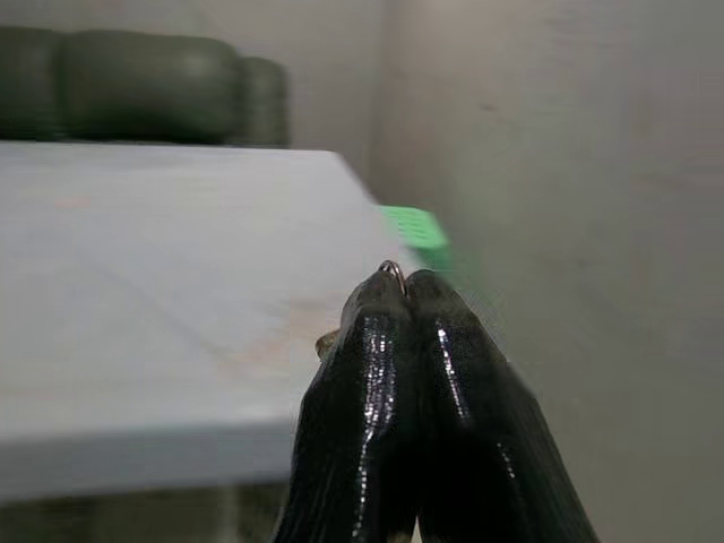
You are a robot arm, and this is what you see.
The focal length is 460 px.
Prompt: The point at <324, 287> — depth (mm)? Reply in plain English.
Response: Relative to the camera, the point at <324, 287> sits at a depth of 408 millimeters.

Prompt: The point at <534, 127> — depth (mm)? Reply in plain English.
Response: Relative to the camera, the point at <534, 127> sits at a depth of 816 millimeters.

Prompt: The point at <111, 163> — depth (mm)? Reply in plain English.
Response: Relative to the camera, the point at <111, 163> sits at a depth of 887 millimeters.

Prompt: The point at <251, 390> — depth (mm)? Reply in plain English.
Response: Relative to the camera, the point at <251, 390> sits at a depth of 279 millimeters.

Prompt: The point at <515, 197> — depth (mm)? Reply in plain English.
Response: Relative to the camera, the point at <515, 197> sits at a depth of 860 millimeters.

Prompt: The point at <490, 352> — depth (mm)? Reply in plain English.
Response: Relative to the camera, the point at <490, 352> sits at a depth of 68 millimeters.

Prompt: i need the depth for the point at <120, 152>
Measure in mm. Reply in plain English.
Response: The camera is separated from the point at <120, 152> by 926 millimeters.

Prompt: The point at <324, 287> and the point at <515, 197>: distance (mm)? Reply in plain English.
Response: Measured point to point, the point at <324, 287> and the point at <515, 197> are 573 millimeters apart.

